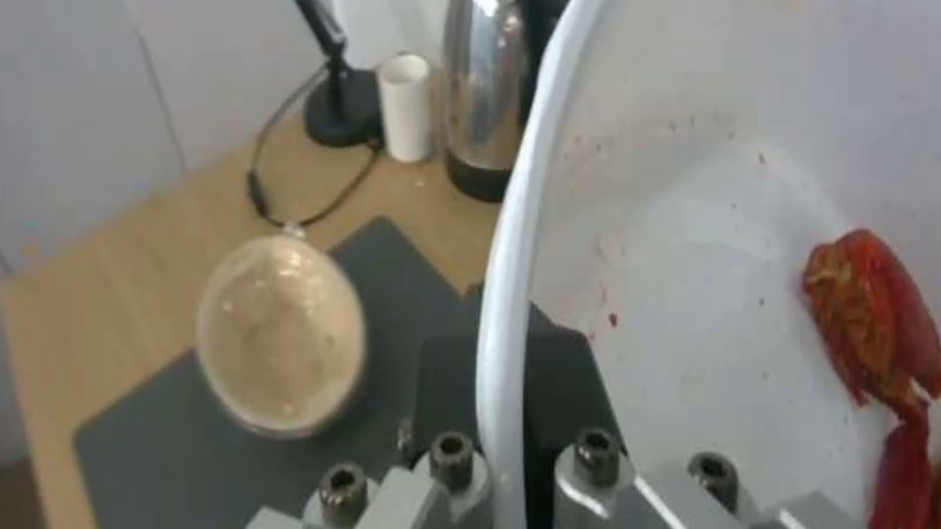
Question: Across, is the white bowl at pixel (279, 318) bigger than 7 centimeters?
Answer: Yep

